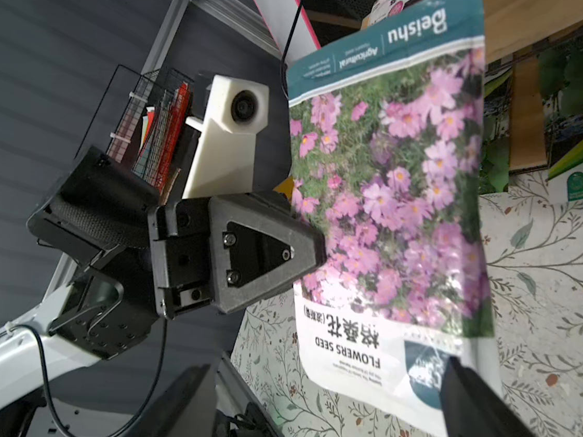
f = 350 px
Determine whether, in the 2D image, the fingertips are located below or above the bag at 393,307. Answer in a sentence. The fingertips appear below the bag at 393,307 in the 2D image.
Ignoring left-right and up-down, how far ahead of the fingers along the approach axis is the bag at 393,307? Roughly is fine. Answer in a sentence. Moving straight along its axis, the tool tip reaches the level of the bag at 393,307 after 5 centimetres.
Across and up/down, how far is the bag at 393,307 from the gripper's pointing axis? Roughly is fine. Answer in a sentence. To line the gripper up with the bag at 393,307 in its own frame, it should move 3 centimetres to the right and 3 centimetres down.
